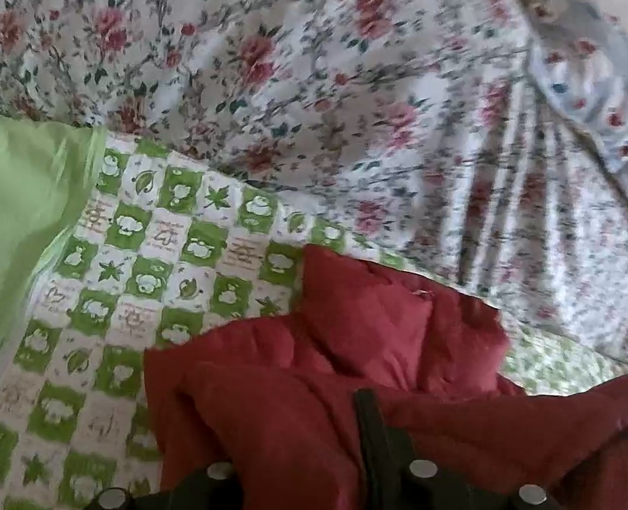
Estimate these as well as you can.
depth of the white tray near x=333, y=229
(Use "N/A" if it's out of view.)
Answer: N/A
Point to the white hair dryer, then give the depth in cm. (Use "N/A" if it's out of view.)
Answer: N/A
Which of pixel x=121, y=456 or the puffy red jacket near x=325, y=334 is the shorter distance from the camera? (Use "N/A" if it's out of view.)
Answer: Pixel x=121, y=456
Camera-to-green-and-white checked sheet near x=101, y=275 range? (Use "N/A" if it's out of view.)
Answer: Approx. 29.7 cm
